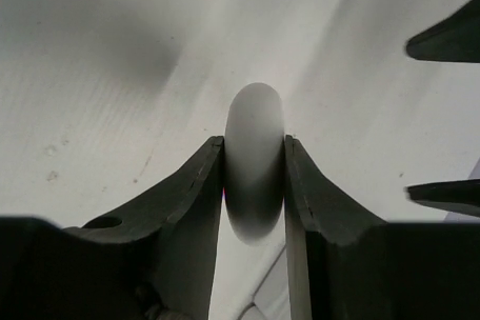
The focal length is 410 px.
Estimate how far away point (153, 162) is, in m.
0.250
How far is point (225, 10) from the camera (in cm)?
24.1
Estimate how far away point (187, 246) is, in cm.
8.4
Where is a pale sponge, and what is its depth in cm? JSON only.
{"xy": [254, 131], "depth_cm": 12.9}
